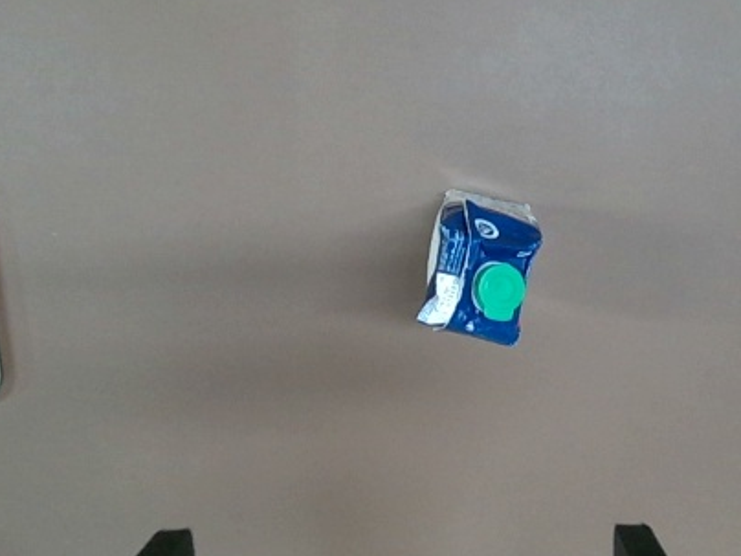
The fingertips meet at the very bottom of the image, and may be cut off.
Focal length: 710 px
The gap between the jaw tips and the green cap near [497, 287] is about 28.4 cm.
